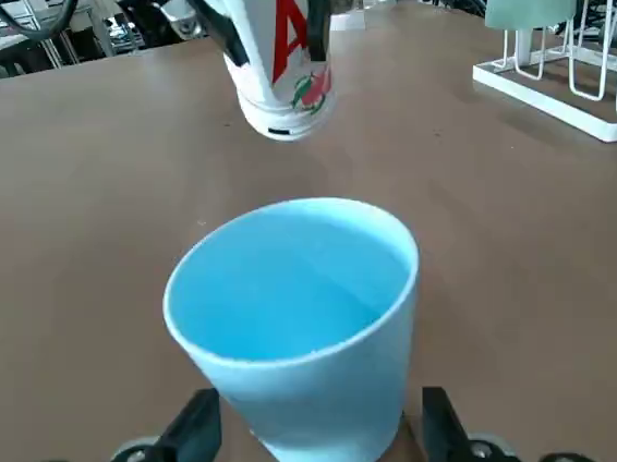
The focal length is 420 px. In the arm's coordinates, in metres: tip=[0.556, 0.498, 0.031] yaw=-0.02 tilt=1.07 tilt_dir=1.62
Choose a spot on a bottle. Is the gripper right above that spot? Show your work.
Bottle: at (277, 63)
Spot straight below the gripper: (334, 435)
Offset right in the picture ≈ -0.008 m
Offset up in the picture ≈ 0.104 m
Picture right, in the arm's axes = (cos(yaw), sin(yaw)) = (cos(-0.02), sin(-0.02)) = (1.000, -0.020)
Picture up, in the arm's axes = (-sin(yaw), cos(yaw)) = (0.020, 1.000)
Move = offset right · picture right + offset up · picture up = -0.008 · (1.000, -0.020) + 0.104 · (0.020, 1.000) = (-0.006, 0.104) m
Target = tip + move = (0.556, 0.498) + (-0.006, 0.104) = (0.550, 0.602) m
Length of the move = √((-0.006)² + 0.104²) = 0.104 m
Lined up (within 0.02 m)? 0.104 ≥ 0.02, so no
